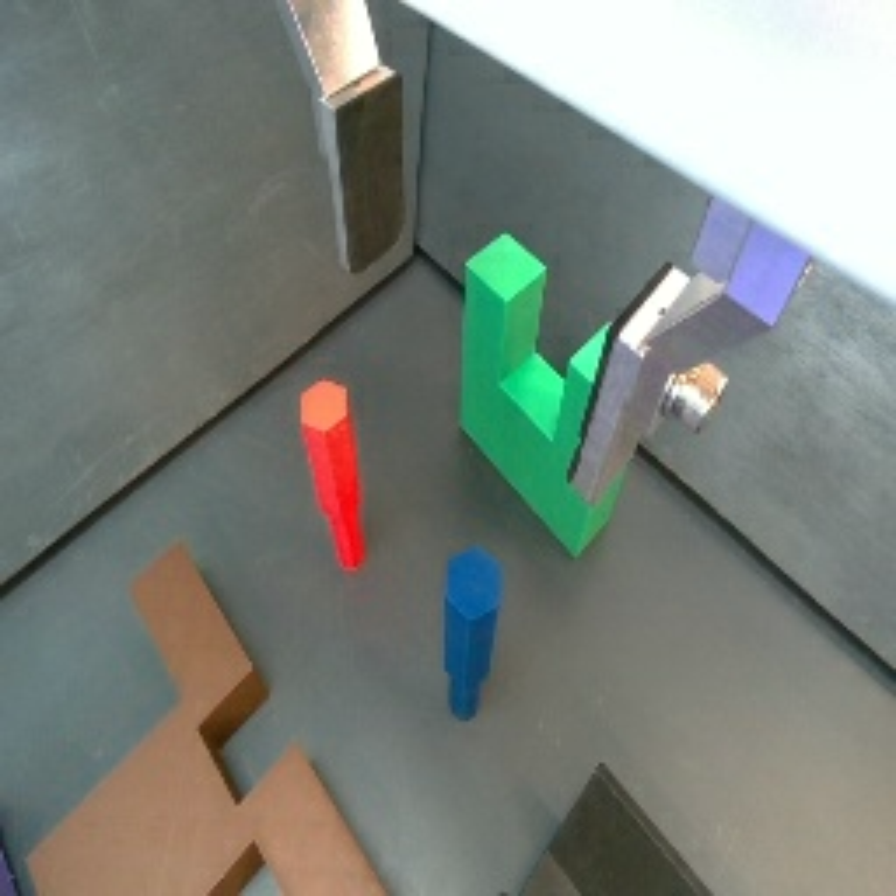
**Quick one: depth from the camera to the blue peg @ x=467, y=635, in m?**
0.201 m.

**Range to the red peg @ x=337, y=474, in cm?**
25.2 cm.

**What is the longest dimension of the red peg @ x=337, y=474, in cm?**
9.8 cm.

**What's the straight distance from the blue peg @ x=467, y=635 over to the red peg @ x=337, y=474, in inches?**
3.4 in.

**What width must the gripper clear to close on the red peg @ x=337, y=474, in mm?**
21 mm.

